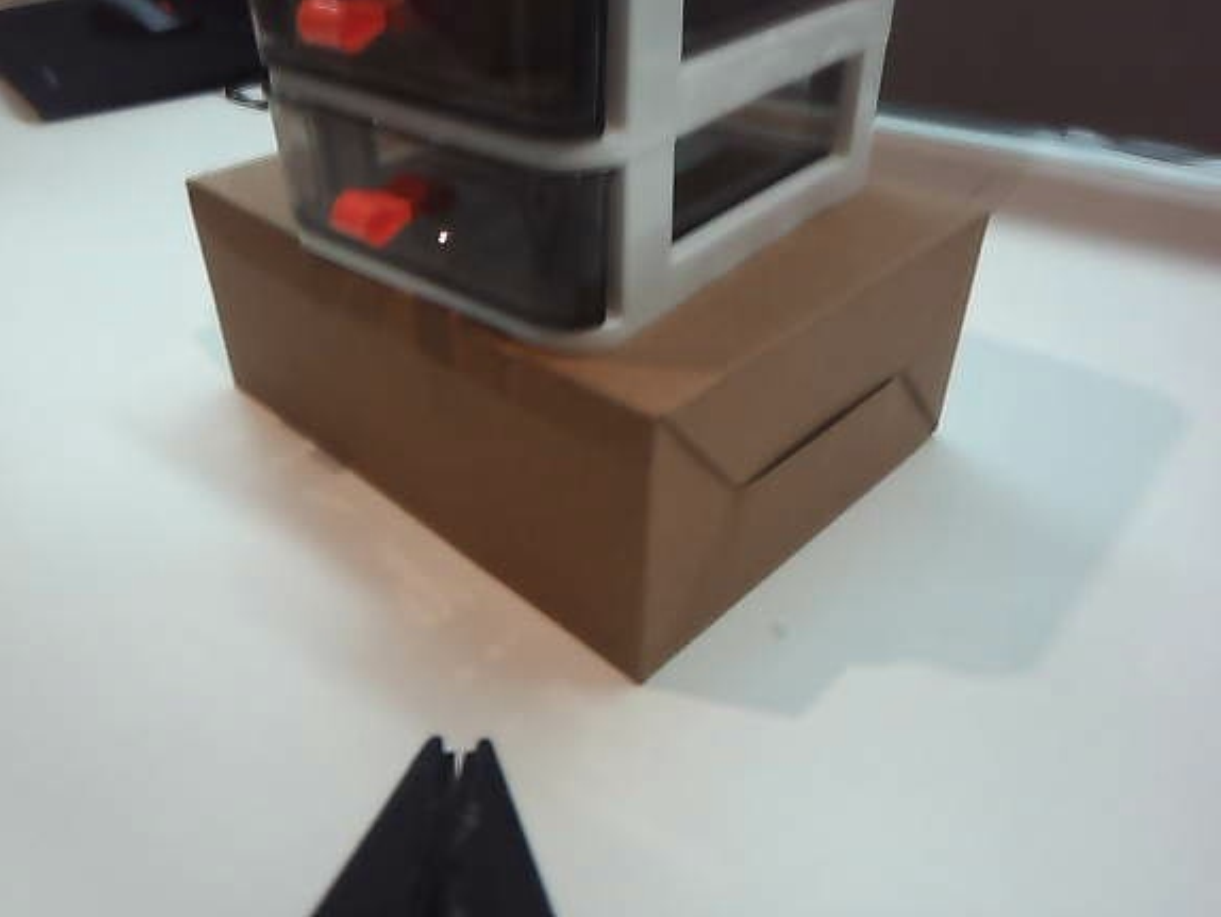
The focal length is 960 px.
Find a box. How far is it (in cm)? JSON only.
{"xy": [632, 481], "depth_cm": 24.4}
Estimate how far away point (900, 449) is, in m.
0.357
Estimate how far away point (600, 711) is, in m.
0.271
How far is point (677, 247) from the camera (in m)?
0.273
